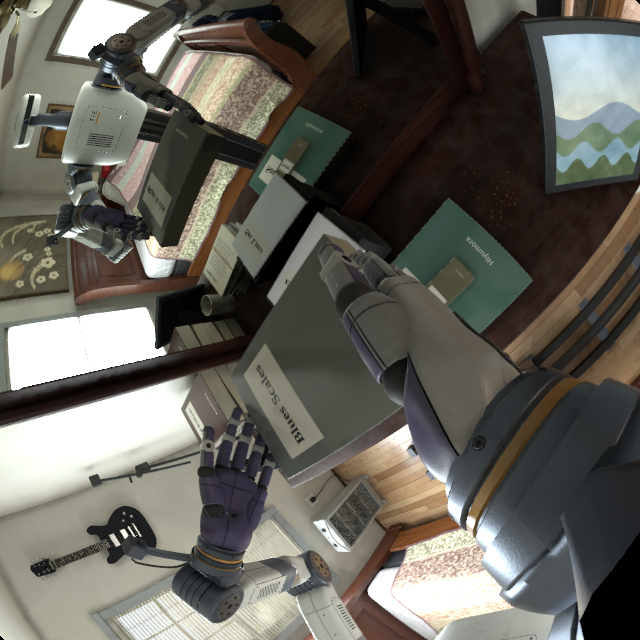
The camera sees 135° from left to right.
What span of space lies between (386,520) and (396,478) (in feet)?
1.599

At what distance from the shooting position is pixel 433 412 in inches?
2.82

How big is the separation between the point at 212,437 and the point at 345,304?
0.283 m

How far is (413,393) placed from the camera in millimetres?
81

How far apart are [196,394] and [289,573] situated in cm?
53.0

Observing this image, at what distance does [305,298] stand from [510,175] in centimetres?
48.5

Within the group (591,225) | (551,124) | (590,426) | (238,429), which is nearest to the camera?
(590,426)

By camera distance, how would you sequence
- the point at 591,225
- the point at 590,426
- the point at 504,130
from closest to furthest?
the point at 590,426 → the point at 591,225 → the point at 504,130

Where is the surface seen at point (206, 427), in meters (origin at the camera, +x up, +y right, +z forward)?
(-0.139, -0.146, 0.310)

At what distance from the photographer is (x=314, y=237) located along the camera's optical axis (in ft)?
1.516

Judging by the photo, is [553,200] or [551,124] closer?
[551,124]

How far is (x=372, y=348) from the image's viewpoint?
0.104m

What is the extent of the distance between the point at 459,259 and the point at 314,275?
0.328 m

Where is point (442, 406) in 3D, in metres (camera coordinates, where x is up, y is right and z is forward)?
(-0.025, 0.036, 0.070)

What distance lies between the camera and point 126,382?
0.436 m

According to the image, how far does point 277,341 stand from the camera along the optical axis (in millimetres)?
305

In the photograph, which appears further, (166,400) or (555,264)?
(166,400)

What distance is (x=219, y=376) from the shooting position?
69.6 cm

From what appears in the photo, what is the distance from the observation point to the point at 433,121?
0.434 metres

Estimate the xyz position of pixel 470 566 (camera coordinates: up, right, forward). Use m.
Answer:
(-1.165, 0.711, 0.755)

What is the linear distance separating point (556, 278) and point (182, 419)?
1315mm

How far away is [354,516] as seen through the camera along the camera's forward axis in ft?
4.726

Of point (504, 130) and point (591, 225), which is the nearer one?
point (591, 225)
